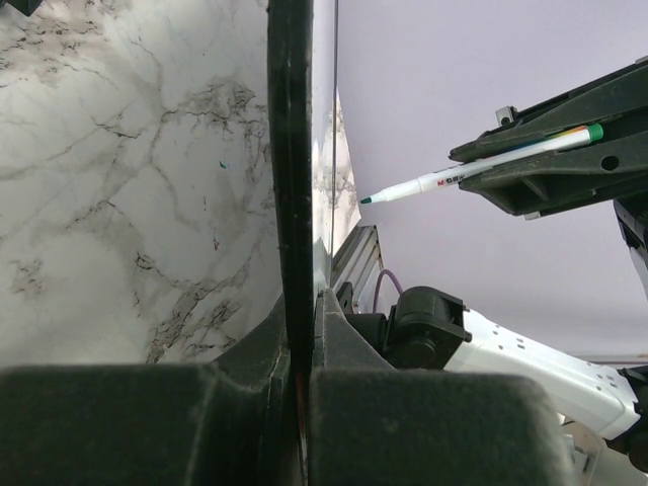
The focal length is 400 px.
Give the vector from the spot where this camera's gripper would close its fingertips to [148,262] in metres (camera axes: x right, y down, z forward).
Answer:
(-0.092, -0.011, 0.069)

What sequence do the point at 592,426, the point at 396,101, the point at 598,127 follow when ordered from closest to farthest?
the point at 598,127, the point at 592,426, the point at 396,101

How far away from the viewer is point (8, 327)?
5.86 inches

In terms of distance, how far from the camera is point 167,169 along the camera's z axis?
9.42 inches

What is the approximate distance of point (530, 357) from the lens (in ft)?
1.336

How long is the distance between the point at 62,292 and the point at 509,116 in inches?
10.87

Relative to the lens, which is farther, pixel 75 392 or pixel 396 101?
pixel 396 101

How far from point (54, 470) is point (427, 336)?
38.9 cm

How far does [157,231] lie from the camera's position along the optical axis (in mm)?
227

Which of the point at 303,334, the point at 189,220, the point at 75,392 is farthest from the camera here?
the point at 189,220

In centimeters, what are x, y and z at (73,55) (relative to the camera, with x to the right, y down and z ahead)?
(-11.9, -9.1, 18.4)

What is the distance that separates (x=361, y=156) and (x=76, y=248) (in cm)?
57.8

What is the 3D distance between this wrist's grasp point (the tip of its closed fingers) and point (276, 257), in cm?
22.2

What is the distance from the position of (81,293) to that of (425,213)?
0.614 m

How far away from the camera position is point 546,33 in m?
0.563

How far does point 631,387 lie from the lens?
1.279ft

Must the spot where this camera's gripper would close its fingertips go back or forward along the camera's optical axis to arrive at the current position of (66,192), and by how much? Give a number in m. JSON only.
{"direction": "forward", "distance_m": 0.026}

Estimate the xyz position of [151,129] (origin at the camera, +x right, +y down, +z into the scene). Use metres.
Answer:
(-0.102, -0.069, 0.229)

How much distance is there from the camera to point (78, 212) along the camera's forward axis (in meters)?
0.181

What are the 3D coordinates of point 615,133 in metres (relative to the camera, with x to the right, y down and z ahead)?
(0.159, -0.063, 0.217)

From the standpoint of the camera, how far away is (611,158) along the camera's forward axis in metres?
0.213

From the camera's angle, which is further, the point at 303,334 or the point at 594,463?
the point at 594,463

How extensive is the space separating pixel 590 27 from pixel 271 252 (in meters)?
0.552

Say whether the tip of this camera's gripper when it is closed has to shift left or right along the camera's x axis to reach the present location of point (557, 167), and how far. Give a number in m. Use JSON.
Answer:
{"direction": "right", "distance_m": 0.130}

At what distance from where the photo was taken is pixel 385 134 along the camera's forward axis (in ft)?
2.228

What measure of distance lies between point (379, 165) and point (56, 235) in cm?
59.0

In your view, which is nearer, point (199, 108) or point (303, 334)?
point (303, 334)
